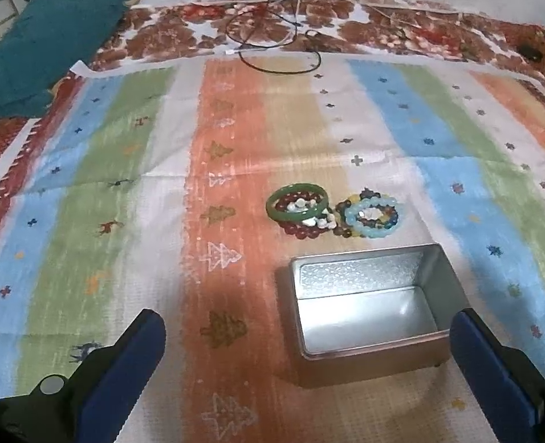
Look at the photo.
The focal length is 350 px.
camera range to the spot at (396, 282) (centimeters):
31.8
the spot at (133, 212) camera distance (centimeters):
40.3
deeper of the spot at (28, 305) and the spot at (216, 87):
spot at (216, 87)
viewer distance to the spot at (420, 360) (centimeters):
25.3
distance camera to the spot at (189, 214) (centimeters):
40.0
the spot at (441, 415) z-depth (centimeters):
22.8
point-to-point distance the spot at (133, 212)–the spot at (420, 360) (centimeters):
34.7
